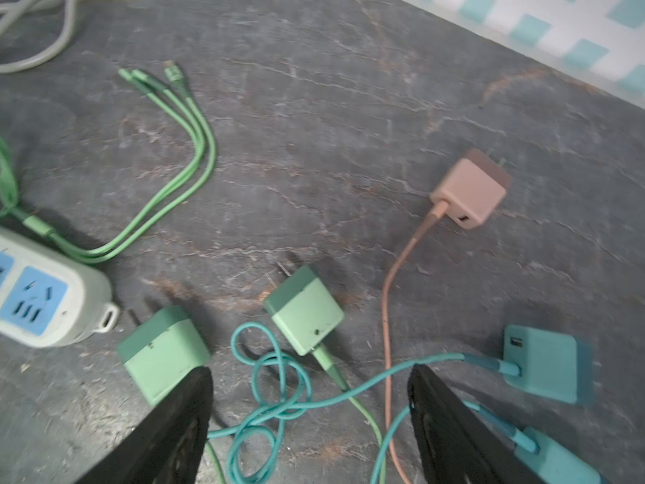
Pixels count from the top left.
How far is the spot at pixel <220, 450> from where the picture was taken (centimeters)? 19.3 cm.
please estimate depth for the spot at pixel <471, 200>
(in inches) 8.3 in.
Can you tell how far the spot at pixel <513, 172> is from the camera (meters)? 0.246 m.
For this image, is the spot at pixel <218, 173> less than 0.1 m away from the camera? No.
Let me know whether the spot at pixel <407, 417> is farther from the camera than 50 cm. No.
